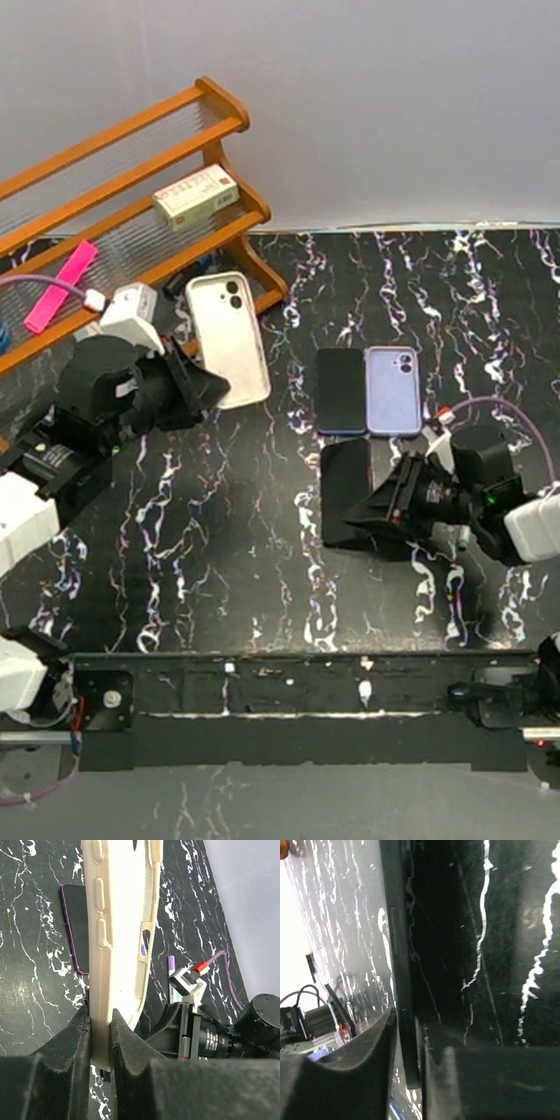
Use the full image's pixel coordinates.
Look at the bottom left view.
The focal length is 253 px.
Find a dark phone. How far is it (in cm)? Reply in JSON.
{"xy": [74, 927], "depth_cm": 39.3}
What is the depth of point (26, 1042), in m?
0.323
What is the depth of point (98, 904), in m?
0.099
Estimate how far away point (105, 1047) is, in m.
0.126
